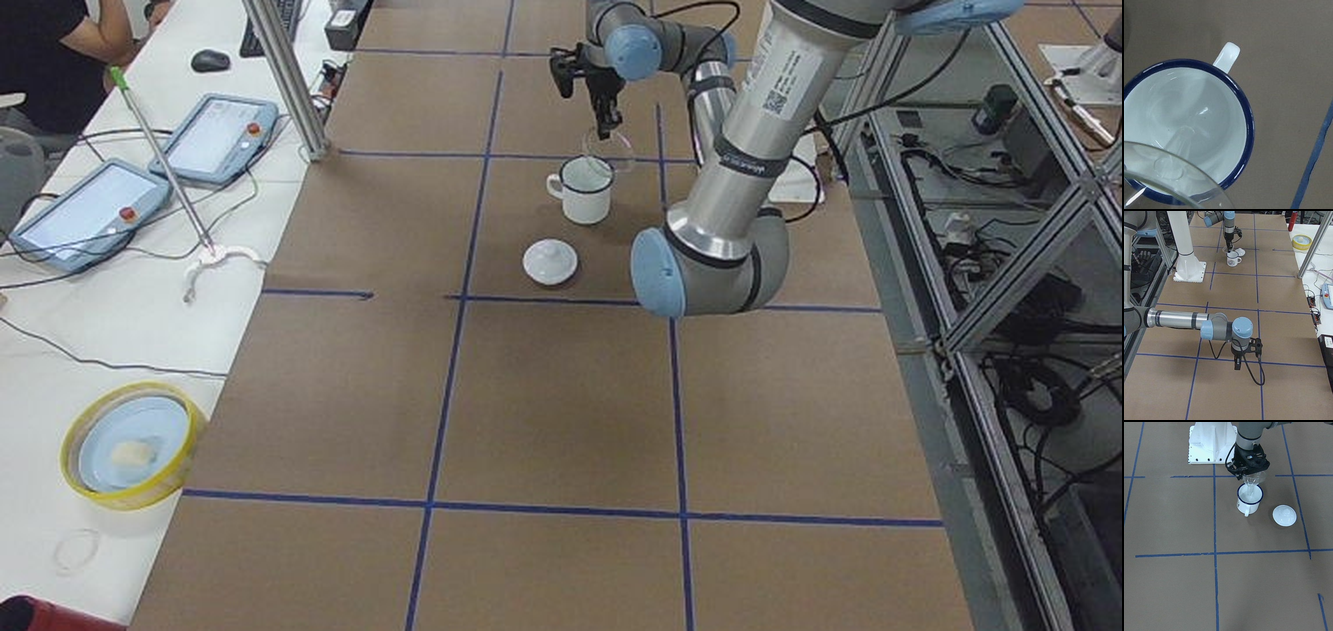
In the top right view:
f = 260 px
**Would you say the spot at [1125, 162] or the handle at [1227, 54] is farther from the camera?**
The handle at [1227, 54] sits farther back.

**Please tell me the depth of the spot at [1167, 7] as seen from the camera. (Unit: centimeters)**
28.5 centimeters or so.

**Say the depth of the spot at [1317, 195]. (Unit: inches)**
It's 12.6 inches away.

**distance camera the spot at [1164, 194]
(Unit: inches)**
It's roughly 8.3 inches from the lens.

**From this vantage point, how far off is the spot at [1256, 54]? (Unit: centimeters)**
It's about 29.8 centimeters away.

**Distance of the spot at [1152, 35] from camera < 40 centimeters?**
Yes.

